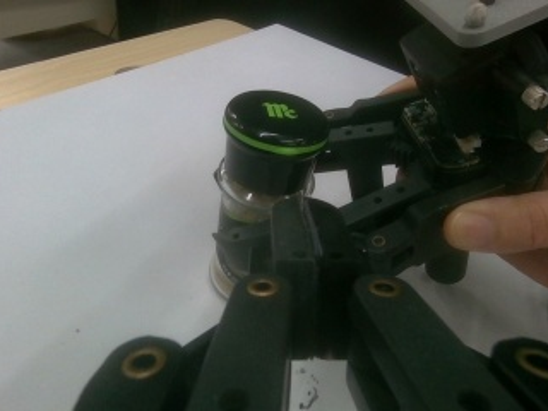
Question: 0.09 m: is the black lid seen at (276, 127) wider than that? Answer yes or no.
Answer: no

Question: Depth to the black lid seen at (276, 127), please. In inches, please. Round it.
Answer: 5 in

